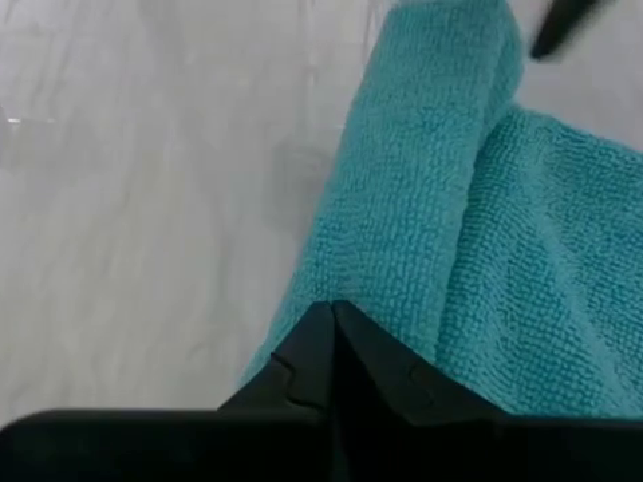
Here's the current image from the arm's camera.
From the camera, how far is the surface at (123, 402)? Around 0.125 m
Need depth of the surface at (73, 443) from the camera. Around 0.033 m
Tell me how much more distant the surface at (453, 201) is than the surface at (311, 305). Around 0.026 m
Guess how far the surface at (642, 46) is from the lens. Around 0.218 m
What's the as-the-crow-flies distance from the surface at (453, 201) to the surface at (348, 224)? Around 0.032 m
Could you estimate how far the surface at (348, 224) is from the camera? Around 0.123 m
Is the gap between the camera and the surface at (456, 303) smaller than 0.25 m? Yes
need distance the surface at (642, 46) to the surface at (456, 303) Around 0.177 m
